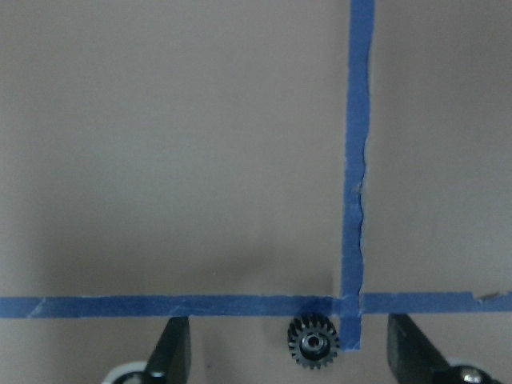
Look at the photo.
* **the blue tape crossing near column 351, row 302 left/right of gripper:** right
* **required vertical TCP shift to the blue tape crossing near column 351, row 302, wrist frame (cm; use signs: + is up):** 0.8
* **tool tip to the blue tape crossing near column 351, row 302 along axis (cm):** 0.7
